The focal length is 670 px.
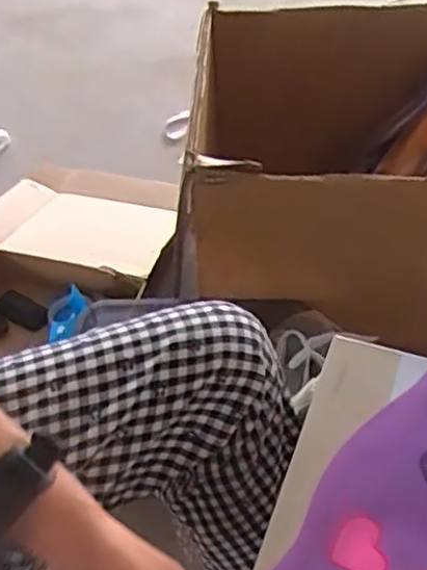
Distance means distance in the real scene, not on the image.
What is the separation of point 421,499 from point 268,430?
15.1 cm

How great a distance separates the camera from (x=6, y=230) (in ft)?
4.290

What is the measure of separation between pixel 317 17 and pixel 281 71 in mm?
104

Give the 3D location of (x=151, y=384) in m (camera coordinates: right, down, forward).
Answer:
(-0.049, 0.078, 0.520)

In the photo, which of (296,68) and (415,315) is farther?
(296,68)

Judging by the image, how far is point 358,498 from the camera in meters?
0.515

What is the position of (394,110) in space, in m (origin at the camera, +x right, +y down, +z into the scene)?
(0.304, -0.291, 1.144)

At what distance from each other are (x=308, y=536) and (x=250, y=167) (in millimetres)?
493

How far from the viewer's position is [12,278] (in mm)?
1254

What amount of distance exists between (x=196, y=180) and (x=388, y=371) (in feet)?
1.295

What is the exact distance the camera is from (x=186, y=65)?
1817 millimetres

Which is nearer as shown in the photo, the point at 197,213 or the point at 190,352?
the point at 190,352

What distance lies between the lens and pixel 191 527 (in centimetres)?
63.8

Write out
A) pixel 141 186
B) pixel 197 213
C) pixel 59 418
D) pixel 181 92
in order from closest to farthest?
pixel 59 418
pixel 197 213
pixel 141 186
pixel 181 92

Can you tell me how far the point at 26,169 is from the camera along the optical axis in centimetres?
152.1

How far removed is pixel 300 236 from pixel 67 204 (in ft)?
2.174

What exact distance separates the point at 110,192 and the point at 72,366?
96.7 cm

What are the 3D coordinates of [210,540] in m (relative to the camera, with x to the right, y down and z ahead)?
(-0.003, 0.248, 0.635)

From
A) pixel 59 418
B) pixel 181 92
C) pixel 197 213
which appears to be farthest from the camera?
pixel 181 92

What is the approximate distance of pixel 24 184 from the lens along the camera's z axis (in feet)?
4.737

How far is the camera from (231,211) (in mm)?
902

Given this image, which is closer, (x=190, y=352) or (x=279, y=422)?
(x=190, y=352)

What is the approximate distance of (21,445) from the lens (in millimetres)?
435
